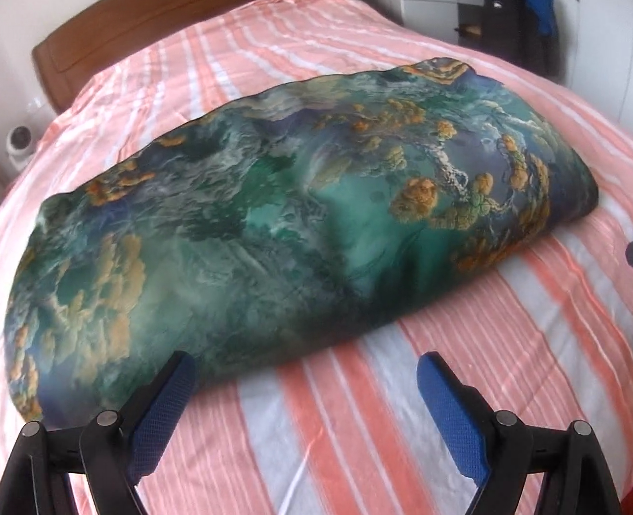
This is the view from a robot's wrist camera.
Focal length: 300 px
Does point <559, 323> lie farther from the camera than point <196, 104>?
No
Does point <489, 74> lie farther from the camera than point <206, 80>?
No
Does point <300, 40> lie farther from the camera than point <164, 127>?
Yes
